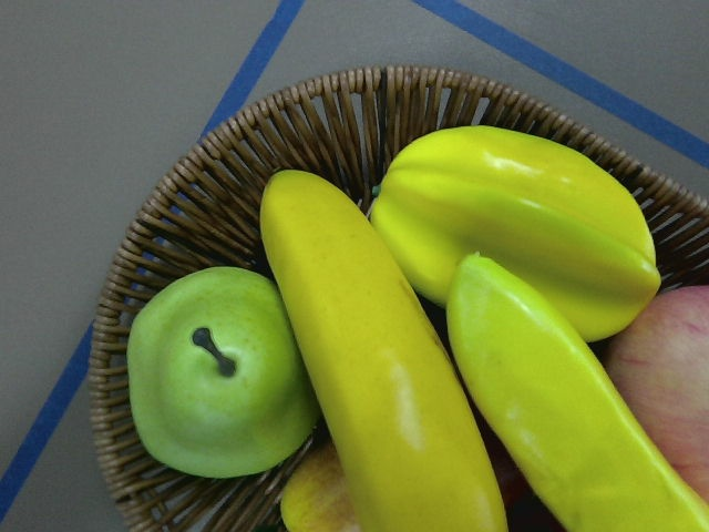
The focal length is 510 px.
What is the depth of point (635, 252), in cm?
16.3
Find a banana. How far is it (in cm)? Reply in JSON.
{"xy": [417, 468], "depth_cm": 13.5}
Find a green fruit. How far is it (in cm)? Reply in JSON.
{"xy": [225, 407], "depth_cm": 15.9}
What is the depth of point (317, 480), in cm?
18.6
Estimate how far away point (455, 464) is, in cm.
13.6
